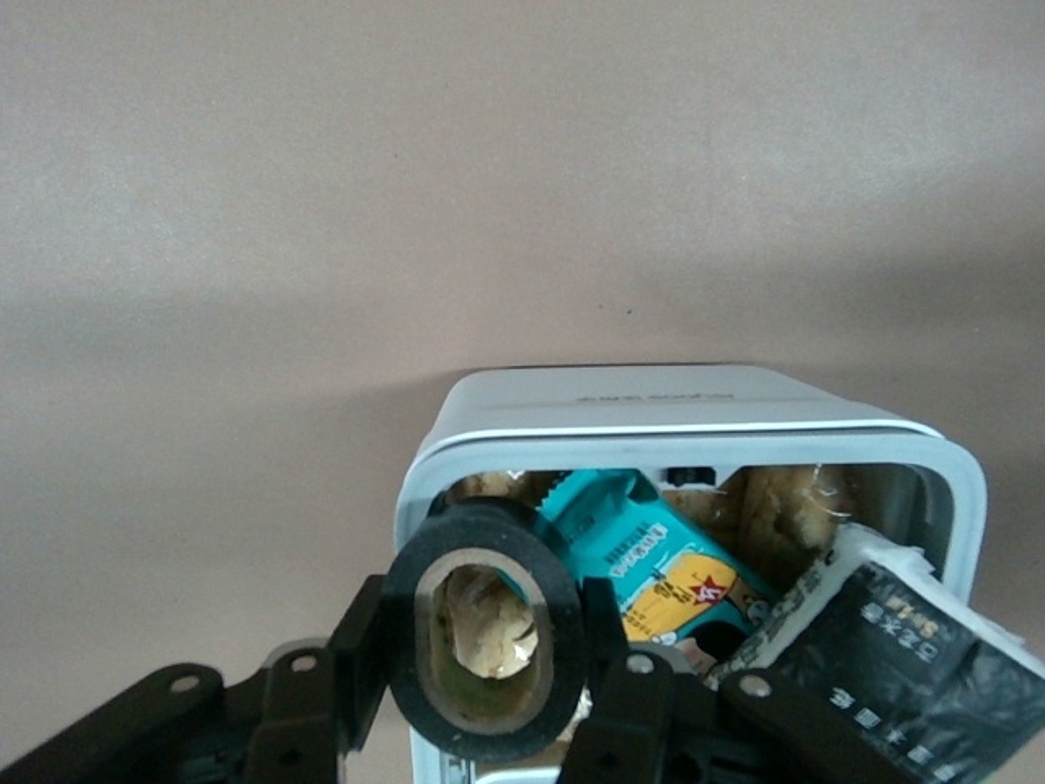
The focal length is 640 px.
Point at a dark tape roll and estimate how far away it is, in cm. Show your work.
Location: (487, 719)
Edge pixels: (387, 635), (581, 624)
Span in pixels = sqrt((581 - 387)**2 + (635 - 624)**2) = 194 px
Physical span ~ 4.3 cm
Depth = focal length * physical span / span in pixels = 640 * 4.3 / 194 = 14.2 cm
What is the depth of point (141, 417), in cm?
27.0
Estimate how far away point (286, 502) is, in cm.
28.1
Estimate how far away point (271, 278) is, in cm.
25.8
